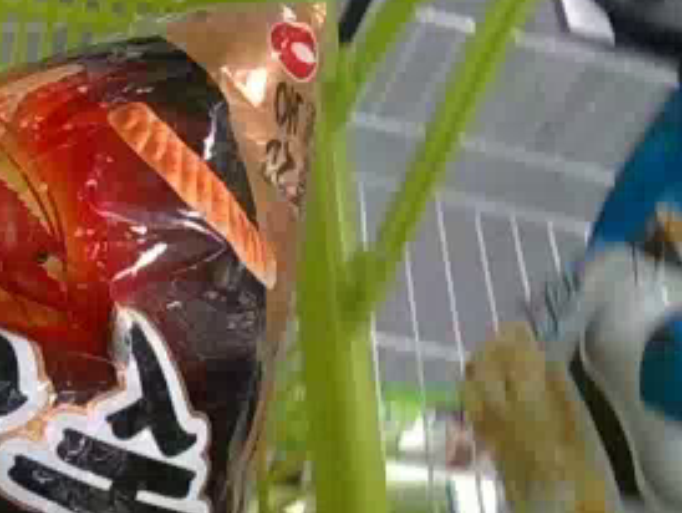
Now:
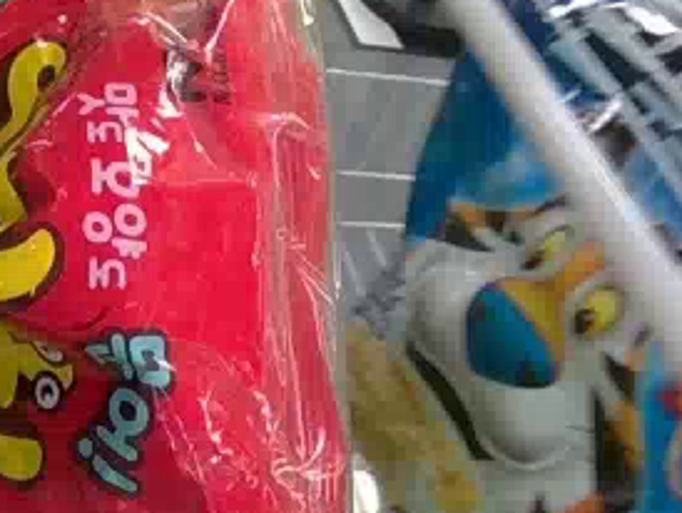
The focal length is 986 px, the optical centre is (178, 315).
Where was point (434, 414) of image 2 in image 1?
[587, 440]
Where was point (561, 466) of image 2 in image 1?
out of view
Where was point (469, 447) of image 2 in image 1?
[620, 484]
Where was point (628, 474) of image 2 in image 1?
out of view
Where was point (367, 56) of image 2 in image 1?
[576, 44]
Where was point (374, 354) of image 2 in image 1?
[532, 364]
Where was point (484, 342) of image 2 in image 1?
[664, 373]
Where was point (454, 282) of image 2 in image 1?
[640, 301]
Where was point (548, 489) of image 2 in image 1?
out of view
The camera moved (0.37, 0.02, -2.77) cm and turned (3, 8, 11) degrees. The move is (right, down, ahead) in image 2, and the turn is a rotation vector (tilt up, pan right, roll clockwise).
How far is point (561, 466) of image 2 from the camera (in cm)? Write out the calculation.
In image 1: out of view, so can't triangulate
Depth ≈ 39.9 cm
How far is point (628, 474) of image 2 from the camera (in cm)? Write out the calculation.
In image 1: out of view, so can't triangulate
Depth ≈ 37.9 cm
